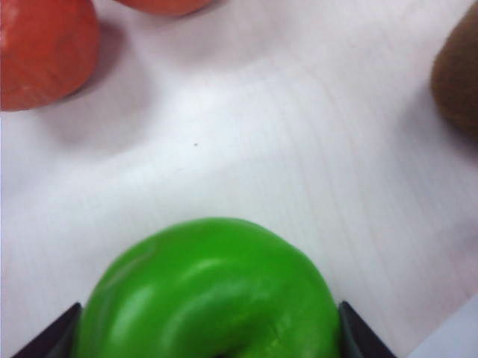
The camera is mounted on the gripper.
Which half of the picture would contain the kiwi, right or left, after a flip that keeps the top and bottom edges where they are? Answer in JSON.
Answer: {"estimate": "left"}
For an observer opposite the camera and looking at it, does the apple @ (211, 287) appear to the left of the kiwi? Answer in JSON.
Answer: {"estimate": "no"}
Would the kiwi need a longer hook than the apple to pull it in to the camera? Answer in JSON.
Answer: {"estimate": "yes"}
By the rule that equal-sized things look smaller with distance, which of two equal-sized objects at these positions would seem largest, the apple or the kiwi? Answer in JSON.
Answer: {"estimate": "the apple"}
